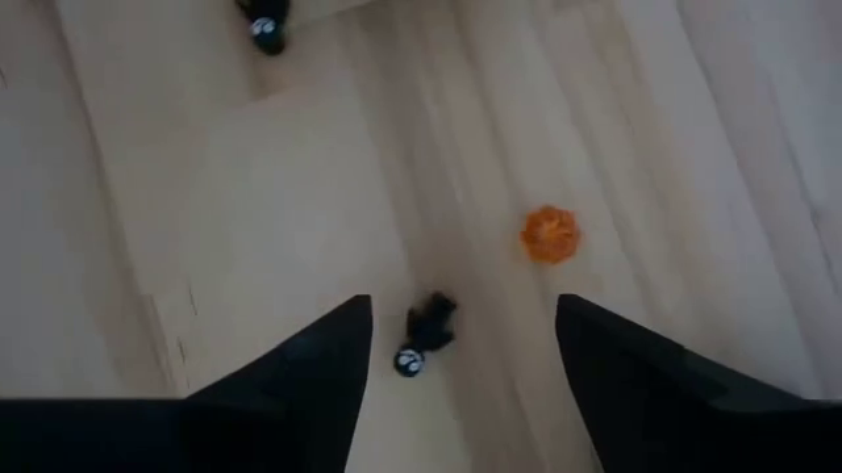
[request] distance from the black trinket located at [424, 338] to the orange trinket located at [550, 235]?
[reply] ~65 mm
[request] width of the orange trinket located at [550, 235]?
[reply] ~23 mm
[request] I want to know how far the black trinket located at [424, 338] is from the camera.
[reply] ~167 mm
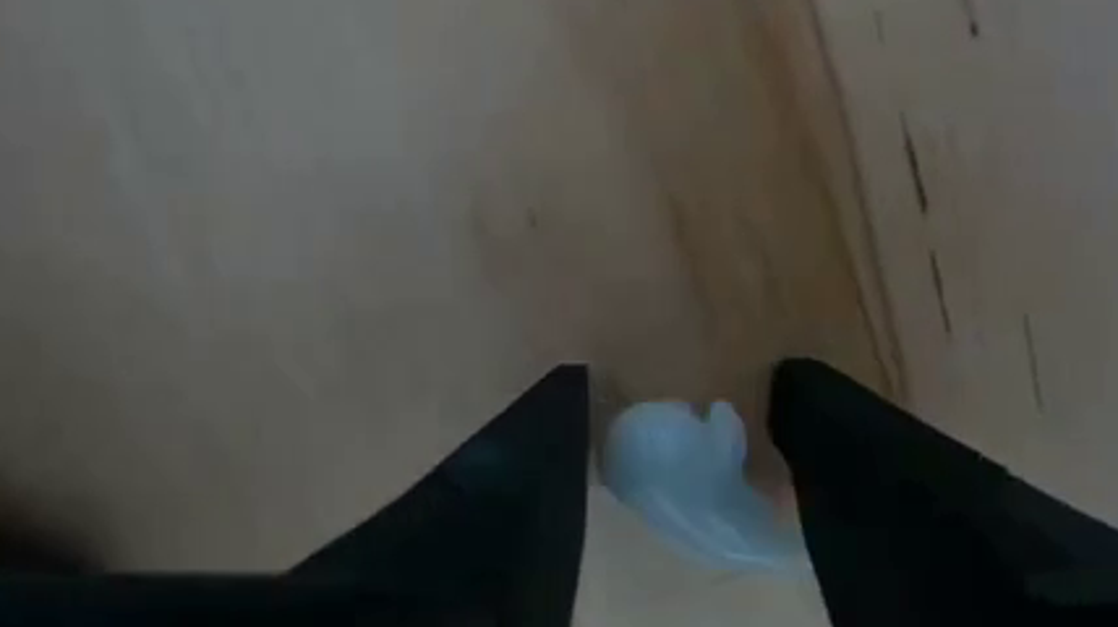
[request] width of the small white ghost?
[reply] ~14 mm
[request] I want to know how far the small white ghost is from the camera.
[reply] ~93 mm
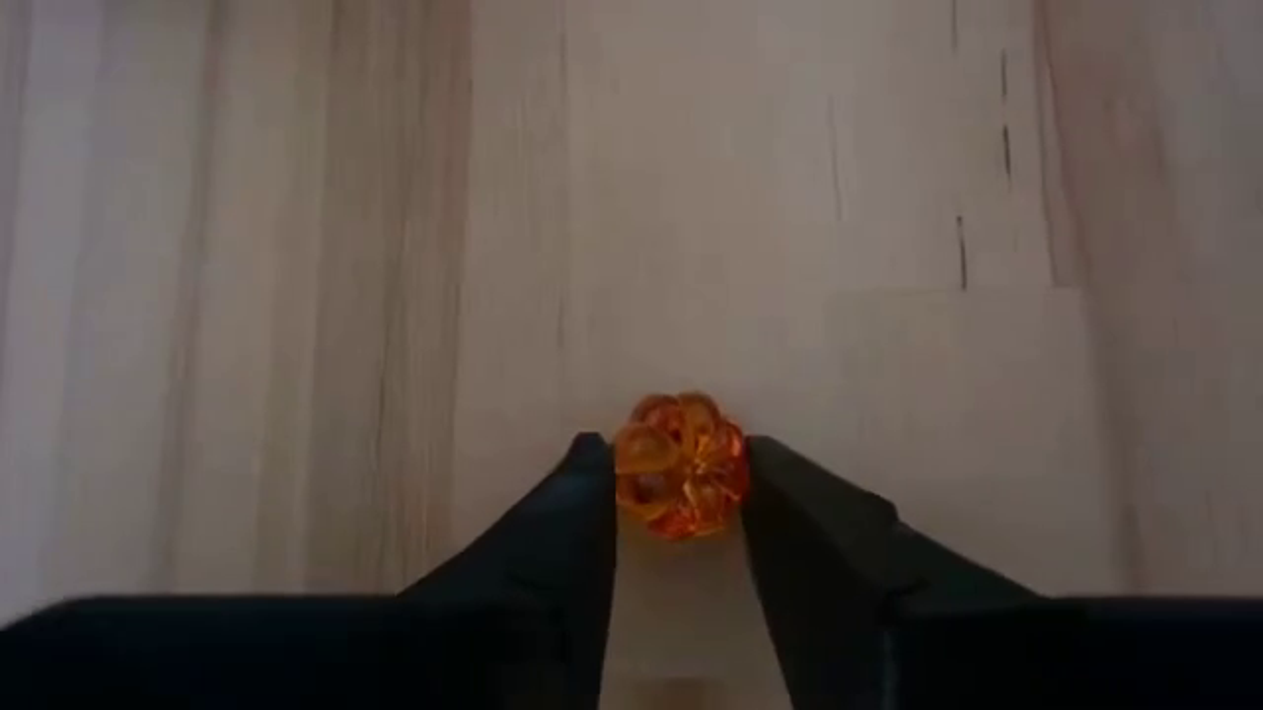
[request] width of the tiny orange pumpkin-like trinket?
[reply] ~19 mm
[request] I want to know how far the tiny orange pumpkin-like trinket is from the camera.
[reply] ~93 mm
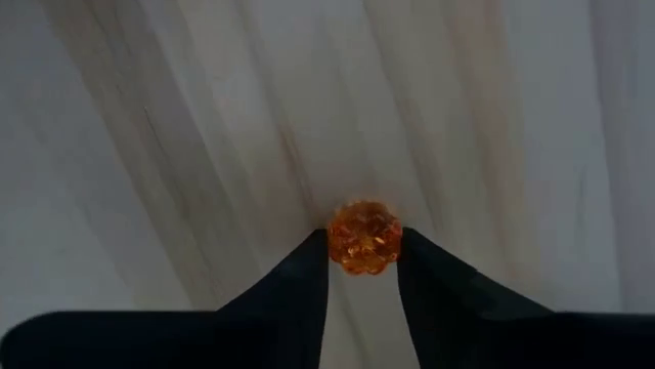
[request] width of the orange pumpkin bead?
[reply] ~21 mm
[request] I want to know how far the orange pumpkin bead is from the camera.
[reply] ~96 mm
